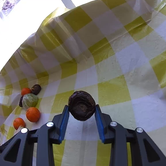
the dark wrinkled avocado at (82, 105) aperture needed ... 0.04 meters
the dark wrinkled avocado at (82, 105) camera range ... 0.11 meters
